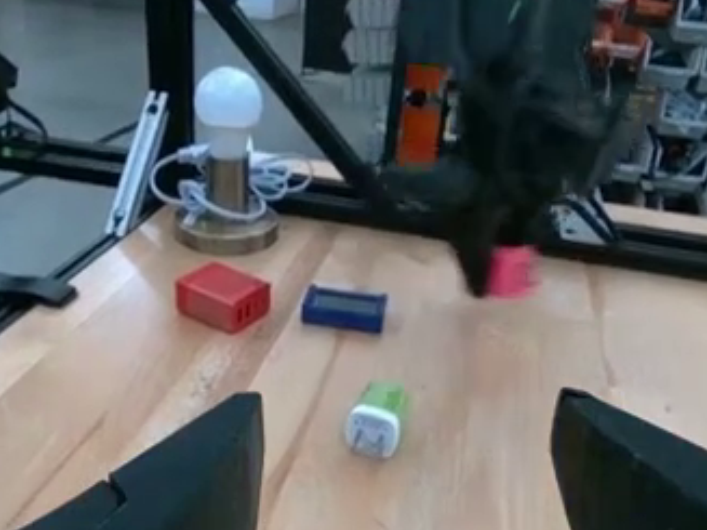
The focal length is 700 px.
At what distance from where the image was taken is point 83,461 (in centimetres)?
37.2

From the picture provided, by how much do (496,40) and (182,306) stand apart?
29.0 centimetres

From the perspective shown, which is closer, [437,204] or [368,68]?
[437,204]

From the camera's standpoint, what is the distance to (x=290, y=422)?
0.42 m

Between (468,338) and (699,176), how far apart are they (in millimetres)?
1986

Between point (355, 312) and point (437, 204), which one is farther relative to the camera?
point (355, 312)

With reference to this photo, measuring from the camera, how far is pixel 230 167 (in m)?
0.62

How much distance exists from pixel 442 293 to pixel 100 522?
53.4 cm

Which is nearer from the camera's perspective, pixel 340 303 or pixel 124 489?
pixel 124 489

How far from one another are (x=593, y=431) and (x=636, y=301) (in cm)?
55.8

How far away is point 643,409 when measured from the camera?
462 millimetres

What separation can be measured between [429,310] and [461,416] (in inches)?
5.25

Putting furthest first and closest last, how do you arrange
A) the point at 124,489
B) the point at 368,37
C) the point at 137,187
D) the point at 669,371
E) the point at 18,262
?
the point at 368,37, the point at 18,262, the point at 137,187, the point at 669,371, the point at 124,489

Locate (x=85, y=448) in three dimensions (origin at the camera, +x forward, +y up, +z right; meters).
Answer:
(0.381, -0.103, -0.150)

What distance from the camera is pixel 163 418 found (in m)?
0.41

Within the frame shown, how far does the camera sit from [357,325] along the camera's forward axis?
52.1 cm

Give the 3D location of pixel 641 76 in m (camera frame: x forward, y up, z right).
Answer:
(2.104, 0.554, 0.849)

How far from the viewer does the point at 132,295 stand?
0.54 meters

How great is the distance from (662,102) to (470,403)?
6.530 ft

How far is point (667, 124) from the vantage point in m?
2.16

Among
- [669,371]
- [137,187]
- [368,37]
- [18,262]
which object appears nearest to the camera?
[669,371]

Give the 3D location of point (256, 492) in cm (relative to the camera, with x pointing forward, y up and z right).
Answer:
(9.6, -3.2, -1.4)

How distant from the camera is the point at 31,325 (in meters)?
0.49
